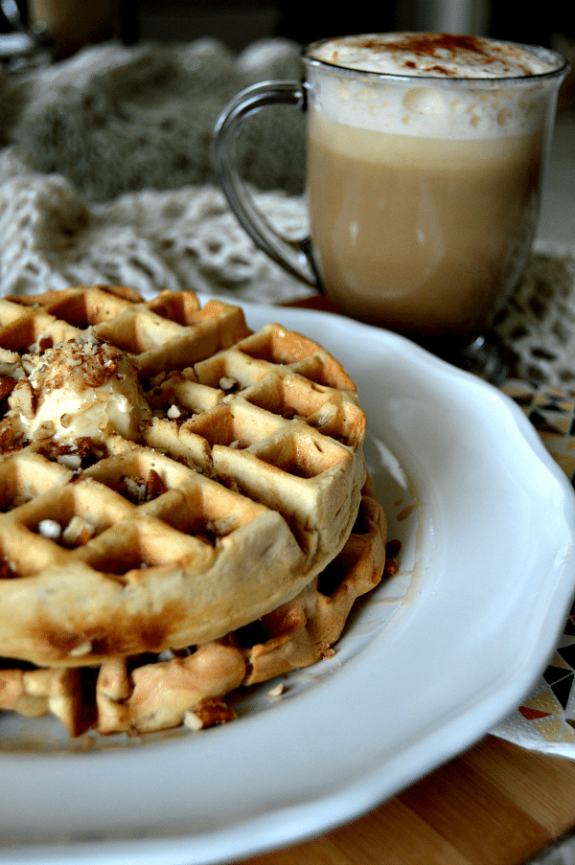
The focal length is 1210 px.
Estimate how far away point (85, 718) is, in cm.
27.9
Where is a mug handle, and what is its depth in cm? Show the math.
Location: (238, 189)
Edge pixels: (241, 91), (293, 275)
Size in pixels = sqrt((293 - 241)^2 + (275 - 91)^2) = 191 px
True size: about 7.0 cm
Depth = focal length * true size / size in pixels = 1210 * 7.0 / 191 = 44.3 cm
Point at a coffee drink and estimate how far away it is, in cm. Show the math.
Location: (423, 174)
Edge pixels: (414, 330), (431, 34)
Size in pixels = sqrt((431 - 414)^2 + (330 - 34)^2) = 296 px
True size: about 9.7 cm
Depth = focal length * true size / size in pixels = 1210 * 9.7 / 296 = 39.7 cm
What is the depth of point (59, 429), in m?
0.305
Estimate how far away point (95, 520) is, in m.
0.289
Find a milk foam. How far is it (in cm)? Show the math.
Location: (439, 91)
Edge pixels: (309, 78), (540, 91)
Size in pixels = sqrt((540 - 309)^2 + (91 - 78)^2) = 231 px
True size: about 7.3 cm
Depth = focal length * true size / size in pixels = 1210 * 7.3 / 231 = 38.2 cm
